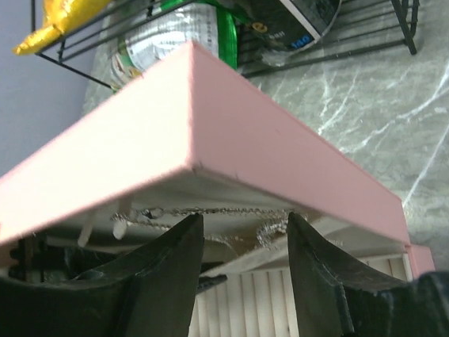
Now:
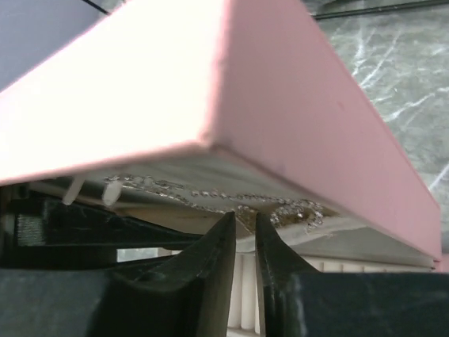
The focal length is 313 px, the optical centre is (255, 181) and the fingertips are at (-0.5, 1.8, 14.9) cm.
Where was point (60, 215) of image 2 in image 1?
[78, 260]
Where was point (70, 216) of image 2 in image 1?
[86, 260]
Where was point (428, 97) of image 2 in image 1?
[390, 124]
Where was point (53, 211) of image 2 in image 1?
[72, 257]
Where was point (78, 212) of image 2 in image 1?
[92, 257]
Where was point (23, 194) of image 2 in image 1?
[42, 247]
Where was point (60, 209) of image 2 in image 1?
[78, 255]
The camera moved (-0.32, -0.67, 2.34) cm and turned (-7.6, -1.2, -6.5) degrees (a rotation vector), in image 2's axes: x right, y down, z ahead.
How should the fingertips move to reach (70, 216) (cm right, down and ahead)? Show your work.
Same point in image 1: (86, 260)
Lens distortion: too large to triangulate
Depth by eye ≈ 14.8 cm
Right of the camera ≈ -8.9 cm
Down from the camera ≈ 1.7 cm
Offset = (right, down, depth) - fingertips = (-8.9, 1.7, 14.8) - (-0.5, 1.8, 14.9) = (-8.4, -0.1, -0.1) cm
Between the fingers? no
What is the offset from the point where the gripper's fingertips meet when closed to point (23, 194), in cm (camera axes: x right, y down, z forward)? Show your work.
Same point in image 1: (42, 247)
Lens distortion: small
Corrected for the turn = (42, 247) rotated by (7.6, 1.2, 6.5) degrees = (51, 181)
Shift in x = 51 - 23 = 28 px
Pixels from centre = 51 - 255 = -204 px
Depth = (focal length × move right - pixels from centre × move ahead) / shift = (313 × (-0.32) - (-204) × 2.34) / 28 = (-100.16 - (-477.36)) / 28 = 377.2 / 28 = 13.5 cm
Right of the camera ≈ -10.2 cm
Down from the camera ≈ 0.6 cm
Offset = (right, down, depth) - fingertips = (-10.2, 0.6, 13.5) - (-0.5, 1.8, 14.9) = (-9.7, -1.2, -1.4) cm
Between the fingers? no
